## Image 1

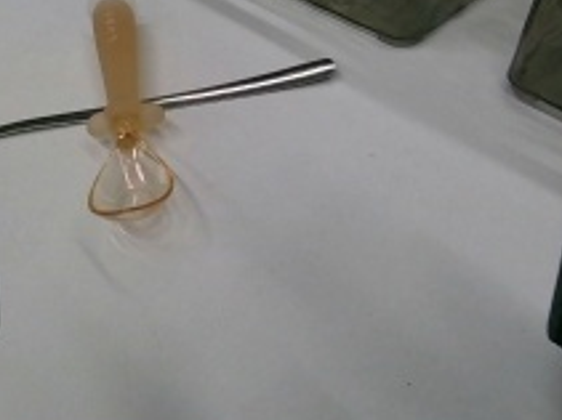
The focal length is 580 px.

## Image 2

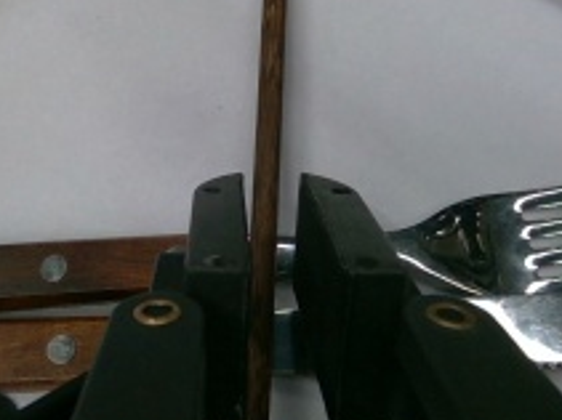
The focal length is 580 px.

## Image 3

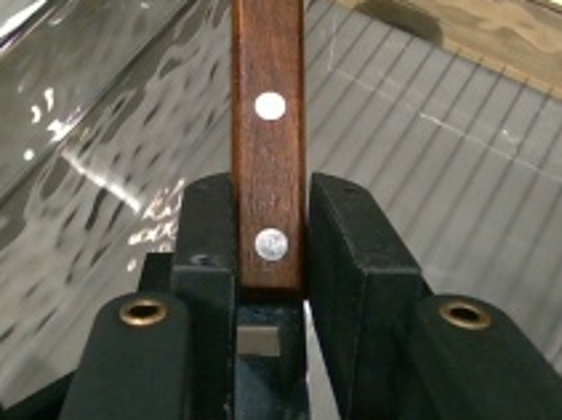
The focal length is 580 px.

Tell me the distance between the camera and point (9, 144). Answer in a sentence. Point (9, 144) has a depth from the camera of 19.1 cm.
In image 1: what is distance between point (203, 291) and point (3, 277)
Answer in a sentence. Taking depth into account, point (203, 291) and point (3, 277) are 6.1 cm apart.
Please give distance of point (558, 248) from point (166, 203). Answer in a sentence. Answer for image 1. A string stretched from point (558, 248) to point (166, 203) would measure 11.5 cm.
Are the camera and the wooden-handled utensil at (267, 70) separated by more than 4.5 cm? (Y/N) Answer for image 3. Y
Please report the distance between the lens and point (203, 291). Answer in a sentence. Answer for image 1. Seen from the camera, point (203, 291) lies at a depth of 16.4 cm.
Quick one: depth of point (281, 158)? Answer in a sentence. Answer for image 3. As far as I can tell, point (281, 158) is 9.5 cm from the camera.
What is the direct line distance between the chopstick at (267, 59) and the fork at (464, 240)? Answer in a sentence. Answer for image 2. The fork at (464, 240) lies at a distance from the chopstick at (267, 59) of about 6.5 cm.
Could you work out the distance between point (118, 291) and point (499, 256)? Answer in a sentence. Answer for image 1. Point (499, 256) lies at a distance from point (118, 291) of about 10.8 cm.
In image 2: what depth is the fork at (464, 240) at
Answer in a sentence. Measured from the camera, the fork at (464, 240) is 12.9 cm away.
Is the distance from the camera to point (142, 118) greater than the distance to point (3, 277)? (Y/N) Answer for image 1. Y
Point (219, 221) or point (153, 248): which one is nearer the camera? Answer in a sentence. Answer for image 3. Point (219, 221) and point (153, 248) differ in depth, and the closer of them is point (219, 221).
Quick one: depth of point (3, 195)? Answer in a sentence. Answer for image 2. Point (3, 195) lies at roughly 13.6 cm from the camera.
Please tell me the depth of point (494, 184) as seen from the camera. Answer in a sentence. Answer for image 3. The camera's distance to point (494, 184) comes out to 23.6 cm.
